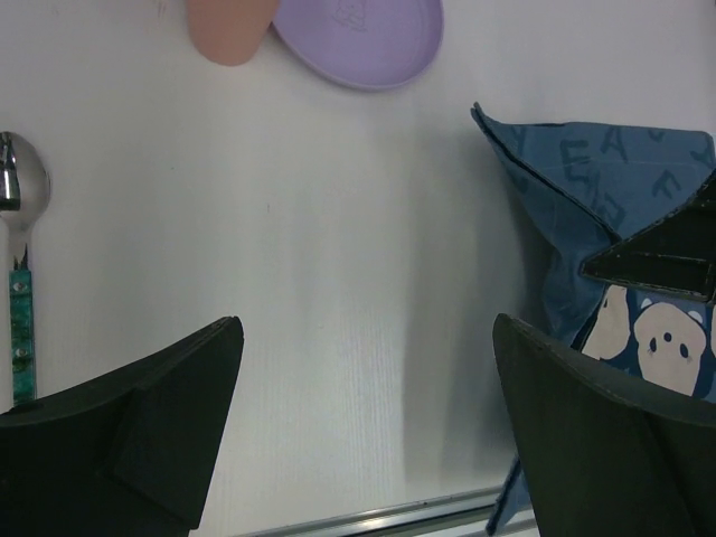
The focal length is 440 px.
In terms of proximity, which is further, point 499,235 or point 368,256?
point 499,235

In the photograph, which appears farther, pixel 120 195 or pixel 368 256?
pixel 368 256

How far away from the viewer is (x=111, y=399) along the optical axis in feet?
0.25

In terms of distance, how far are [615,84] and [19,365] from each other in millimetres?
745

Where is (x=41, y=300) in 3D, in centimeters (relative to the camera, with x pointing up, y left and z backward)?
(-2.3, 23.8, -31.9)

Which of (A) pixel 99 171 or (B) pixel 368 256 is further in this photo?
(B) pixel 368 256

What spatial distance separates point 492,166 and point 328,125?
0.647 feet

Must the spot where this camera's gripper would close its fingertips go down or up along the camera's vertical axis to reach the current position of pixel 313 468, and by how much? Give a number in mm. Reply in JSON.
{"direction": "down", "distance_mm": 154}

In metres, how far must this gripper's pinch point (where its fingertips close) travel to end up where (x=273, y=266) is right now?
0.25

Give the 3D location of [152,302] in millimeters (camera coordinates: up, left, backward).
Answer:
(-27, 168, -347)

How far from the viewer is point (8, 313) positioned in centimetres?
31.0

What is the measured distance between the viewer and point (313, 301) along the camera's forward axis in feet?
1.30

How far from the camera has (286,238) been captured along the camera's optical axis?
0.40 metres

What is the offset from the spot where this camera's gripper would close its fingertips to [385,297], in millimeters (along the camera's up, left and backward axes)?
(-8, -20, -276)

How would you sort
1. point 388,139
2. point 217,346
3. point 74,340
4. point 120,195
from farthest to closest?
point 388,139 > point 120,195 > point 74,340 > point 217,346

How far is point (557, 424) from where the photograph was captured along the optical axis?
0.10 meters

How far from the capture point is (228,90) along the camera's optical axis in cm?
39.3

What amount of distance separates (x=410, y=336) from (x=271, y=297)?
0.14m

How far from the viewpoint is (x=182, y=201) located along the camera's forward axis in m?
0.36

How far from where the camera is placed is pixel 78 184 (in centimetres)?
33.8

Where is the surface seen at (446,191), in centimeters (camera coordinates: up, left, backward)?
(8.3, -8.9, -46.9)

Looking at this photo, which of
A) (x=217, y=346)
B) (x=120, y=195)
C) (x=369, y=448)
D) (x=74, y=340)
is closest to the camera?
(x=217, y=346)

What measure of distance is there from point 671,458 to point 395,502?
0.39 meters

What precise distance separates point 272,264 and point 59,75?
224 millimetres

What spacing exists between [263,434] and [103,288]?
0.570 ft

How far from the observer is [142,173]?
35.7 centimetres

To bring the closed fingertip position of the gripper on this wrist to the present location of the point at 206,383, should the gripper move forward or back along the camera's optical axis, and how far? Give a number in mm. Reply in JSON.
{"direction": "back", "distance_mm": 34}
